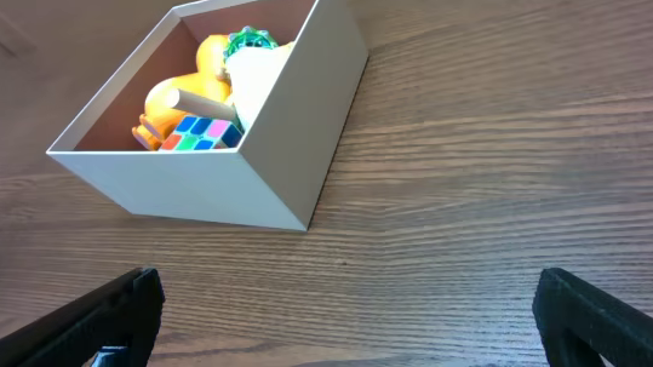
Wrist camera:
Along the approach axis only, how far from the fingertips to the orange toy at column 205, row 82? 26.2 centimeters
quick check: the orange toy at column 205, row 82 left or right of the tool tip left
